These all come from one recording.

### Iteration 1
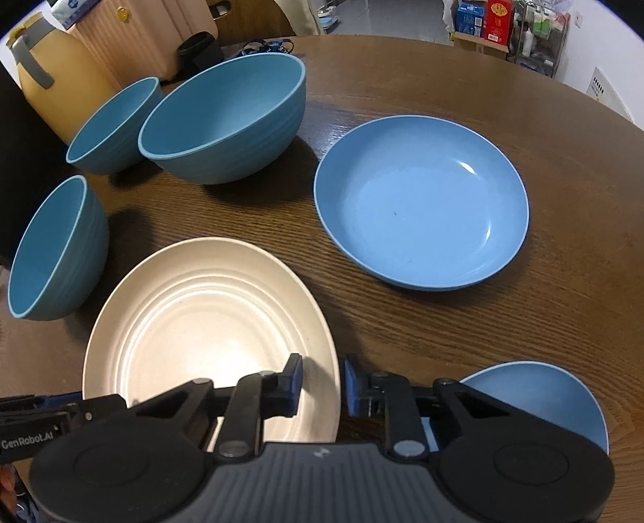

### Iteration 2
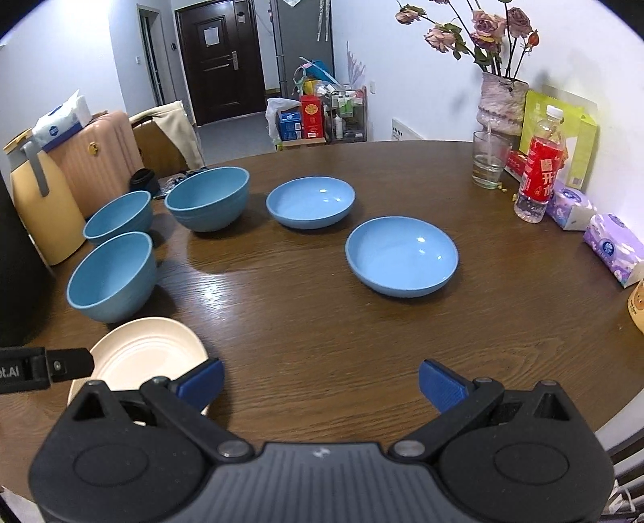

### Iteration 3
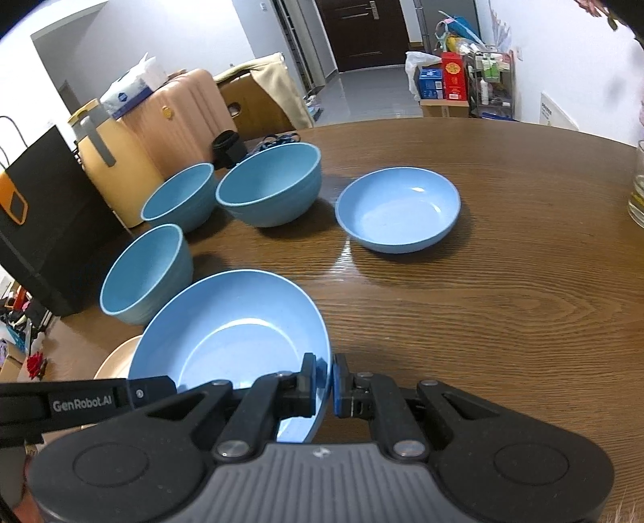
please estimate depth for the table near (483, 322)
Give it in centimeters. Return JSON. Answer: {"answer_cm": 23.7}
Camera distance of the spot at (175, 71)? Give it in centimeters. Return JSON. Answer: {"answer_cm": 210.4}
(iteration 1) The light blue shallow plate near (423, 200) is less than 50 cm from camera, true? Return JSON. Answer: {"answer": true}
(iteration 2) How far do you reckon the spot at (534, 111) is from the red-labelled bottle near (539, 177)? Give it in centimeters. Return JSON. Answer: {"answer_cm": 25.3}
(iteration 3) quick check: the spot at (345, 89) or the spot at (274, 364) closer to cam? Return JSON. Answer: {"answer": "spot at (274, 364)"}
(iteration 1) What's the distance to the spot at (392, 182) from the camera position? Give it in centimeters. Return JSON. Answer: {"answer_cm": 19.3}
